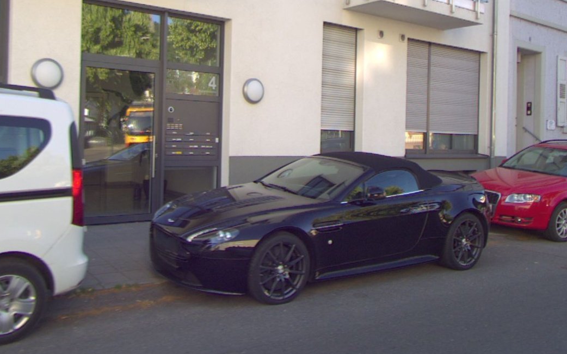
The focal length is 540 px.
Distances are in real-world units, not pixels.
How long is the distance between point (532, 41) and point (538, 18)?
64 cm

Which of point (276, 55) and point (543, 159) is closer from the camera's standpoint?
point (276, 55)

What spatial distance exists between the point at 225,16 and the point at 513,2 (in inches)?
344

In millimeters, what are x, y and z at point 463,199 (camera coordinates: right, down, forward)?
(2170, 247, 6698)

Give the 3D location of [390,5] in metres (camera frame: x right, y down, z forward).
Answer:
(2.06, -3.20, 10.30)

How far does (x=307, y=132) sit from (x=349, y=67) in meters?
1.75

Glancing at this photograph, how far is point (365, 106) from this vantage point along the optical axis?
415 inches

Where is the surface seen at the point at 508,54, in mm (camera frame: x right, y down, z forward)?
(5603, -2963, 13587)

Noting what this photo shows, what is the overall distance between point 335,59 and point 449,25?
11.2ft

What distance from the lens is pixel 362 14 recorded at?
10.3 metres

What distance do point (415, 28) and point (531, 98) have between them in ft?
17.3

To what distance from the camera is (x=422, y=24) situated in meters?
11.4

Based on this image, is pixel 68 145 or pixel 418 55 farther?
pixel 418 55

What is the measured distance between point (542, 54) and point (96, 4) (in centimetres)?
1161

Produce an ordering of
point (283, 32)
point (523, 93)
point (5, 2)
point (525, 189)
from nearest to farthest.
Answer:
point (5, 2) → point (525, 189) → point (283, 32) → point (523, 93)

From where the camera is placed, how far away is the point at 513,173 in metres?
8.75

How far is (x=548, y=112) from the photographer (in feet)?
49.8

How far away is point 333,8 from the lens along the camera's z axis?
32.1 ft

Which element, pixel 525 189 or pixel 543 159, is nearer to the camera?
pixel 525 189

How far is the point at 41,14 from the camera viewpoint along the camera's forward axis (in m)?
6.65

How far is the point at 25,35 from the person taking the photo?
6558 mm

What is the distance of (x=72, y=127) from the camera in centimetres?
404

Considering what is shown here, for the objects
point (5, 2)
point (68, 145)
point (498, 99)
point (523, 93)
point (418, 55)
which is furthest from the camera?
point (523, 93)
